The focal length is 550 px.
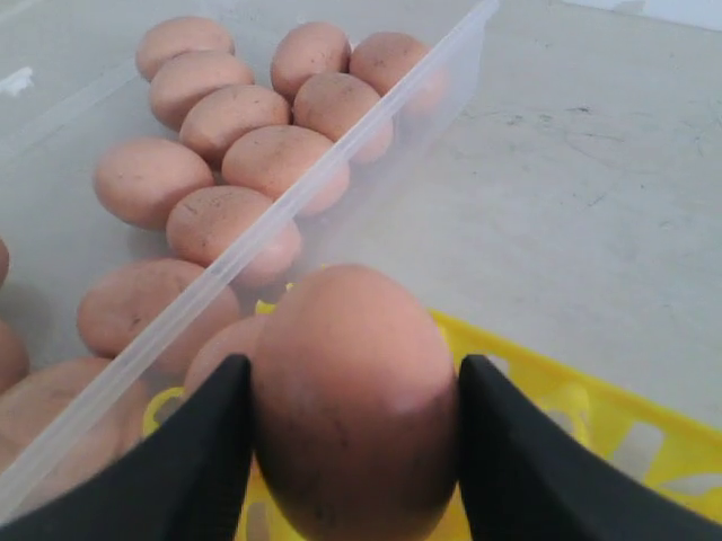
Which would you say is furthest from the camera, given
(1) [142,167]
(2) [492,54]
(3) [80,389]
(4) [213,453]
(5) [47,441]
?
(2) [492,54]

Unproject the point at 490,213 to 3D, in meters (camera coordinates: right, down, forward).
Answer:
(0.064, -0.016, 0.270)

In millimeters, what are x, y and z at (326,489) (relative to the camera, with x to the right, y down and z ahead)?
(-6, 43, 98)

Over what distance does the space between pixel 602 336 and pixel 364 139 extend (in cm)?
12.2

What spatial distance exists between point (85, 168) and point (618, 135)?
0.983ft

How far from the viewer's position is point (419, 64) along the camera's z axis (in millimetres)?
251

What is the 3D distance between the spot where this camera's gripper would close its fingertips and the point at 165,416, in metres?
0.075

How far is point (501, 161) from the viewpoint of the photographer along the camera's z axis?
0.296m

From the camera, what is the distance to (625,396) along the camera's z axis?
168mm

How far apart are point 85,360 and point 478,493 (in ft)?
0.471

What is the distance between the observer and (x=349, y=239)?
265 mm

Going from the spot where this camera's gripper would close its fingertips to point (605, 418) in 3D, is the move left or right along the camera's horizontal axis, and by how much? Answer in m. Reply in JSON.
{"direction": "right", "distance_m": 0.075}

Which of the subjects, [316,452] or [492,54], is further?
[492,54]

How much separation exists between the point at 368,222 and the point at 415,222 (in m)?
0.023

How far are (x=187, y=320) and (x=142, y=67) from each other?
0.684 feet

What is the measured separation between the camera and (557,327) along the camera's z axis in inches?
8.78

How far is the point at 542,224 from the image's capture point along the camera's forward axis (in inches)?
10.31

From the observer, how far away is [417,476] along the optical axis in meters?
0.099

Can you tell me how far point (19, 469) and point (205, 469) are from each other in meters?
0.089

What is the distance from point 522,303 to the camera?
23.3cm

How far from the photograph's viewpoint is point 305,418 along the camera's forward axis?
9.8 cm

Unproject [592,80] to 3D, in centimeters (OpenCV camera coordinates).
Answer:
(14.1, -10.1, 34.0)

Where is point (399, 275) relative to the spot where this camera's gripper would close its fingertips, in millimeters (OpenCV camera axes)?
(19, -19, 129)

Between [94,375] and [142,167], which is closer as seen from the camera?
[94,375]

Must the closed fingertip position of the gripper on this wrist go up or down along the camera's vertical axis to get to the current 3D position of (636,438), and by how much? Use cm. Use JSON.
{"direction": "down", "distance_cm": 3.1}

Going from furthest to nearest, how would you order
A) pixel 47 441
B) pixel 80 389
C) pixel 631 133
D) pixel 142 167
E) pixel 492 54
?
pixel 492 54, pixel 631 133, pixel 142 167, pixel 80 389, pixel 47 441

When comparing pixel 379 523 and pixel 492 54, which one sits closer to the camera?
pixel 379 523
